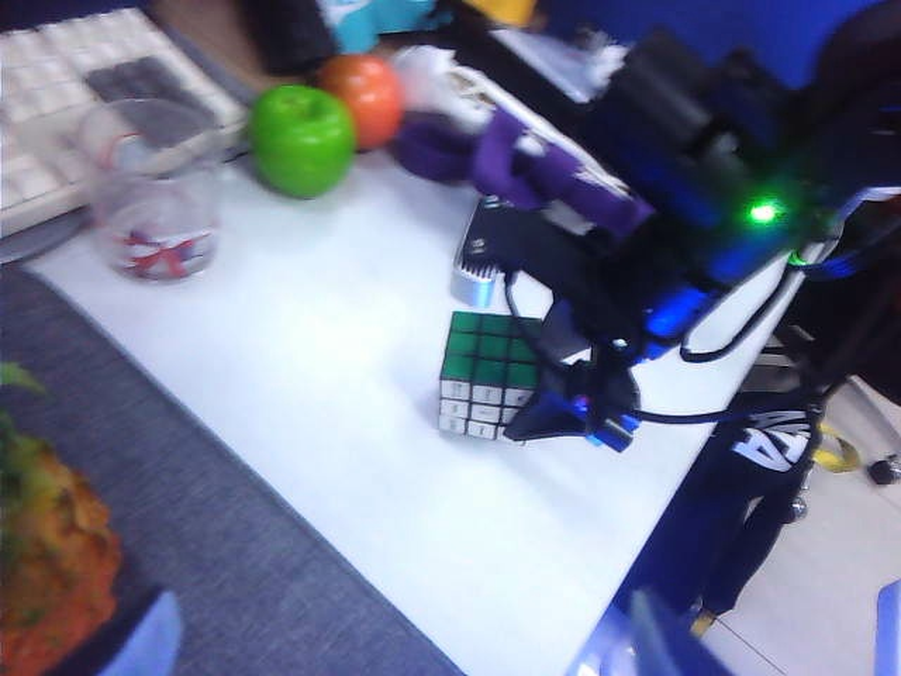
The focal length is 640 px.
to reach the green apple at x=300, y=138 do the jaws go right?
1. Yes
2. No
2
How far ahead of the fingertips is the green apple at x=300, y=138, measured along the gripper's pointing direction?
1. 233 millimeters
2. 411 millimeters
2
